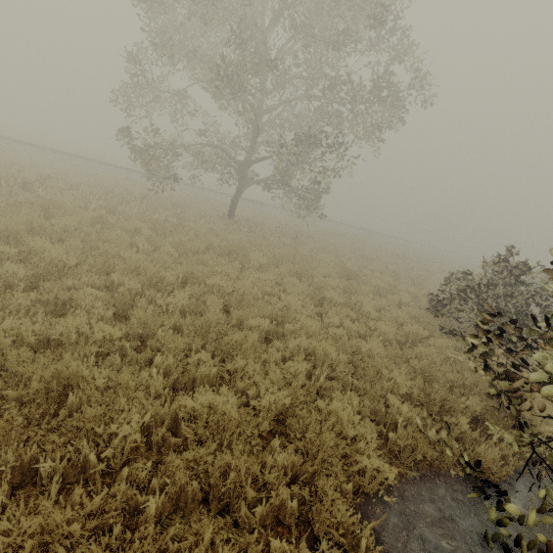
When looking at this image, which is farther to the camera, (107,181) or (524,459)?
(107,181)

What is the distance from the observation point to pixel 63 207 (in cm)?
1115

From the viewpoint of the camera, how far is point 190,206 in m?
19.4

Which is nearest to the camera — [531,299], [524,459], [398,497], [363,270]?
[398,497]

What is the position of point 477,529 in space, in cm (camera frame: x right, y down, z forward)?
(235, 296, 362)

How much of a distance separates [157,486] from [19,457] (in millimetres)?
1181

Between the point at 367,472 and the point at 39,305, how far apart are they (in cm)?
526

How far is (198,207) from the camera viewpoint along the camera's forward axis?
20596 millimetres

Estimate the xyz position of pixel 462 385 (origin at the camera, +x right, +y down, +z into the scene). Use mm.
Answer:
(3722, 2172, 6176)

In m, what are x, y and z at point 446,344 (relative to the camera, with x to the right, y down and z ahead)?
(4.24, 1.68, 7.68)

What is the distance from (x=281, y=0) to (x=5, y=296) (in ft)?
47.9

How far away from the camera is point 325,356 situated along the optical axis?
552cm

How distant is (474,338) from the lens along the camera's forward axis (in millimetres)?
4155

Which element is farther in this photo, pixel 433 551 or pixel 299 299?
pixel 299 299

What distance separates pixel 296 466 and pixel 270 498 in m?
0.56

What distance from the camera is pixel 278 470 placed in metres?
3.36

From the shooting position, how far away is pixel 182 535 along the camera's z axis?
8.95 ft

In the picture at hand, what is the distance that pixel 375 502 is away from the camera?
3.56 metres

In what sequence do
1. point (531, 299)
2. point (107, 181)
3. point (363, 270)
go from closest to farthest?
point (531, 299), point (363, 270), point (107, 181)

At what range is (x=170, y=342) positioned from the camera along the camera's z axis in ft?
15.2

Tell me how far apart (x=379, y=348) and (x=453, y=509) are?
290 cm

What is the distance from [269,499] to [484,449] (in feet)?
12.0

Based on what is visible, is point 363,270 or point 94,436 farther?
point 363,270
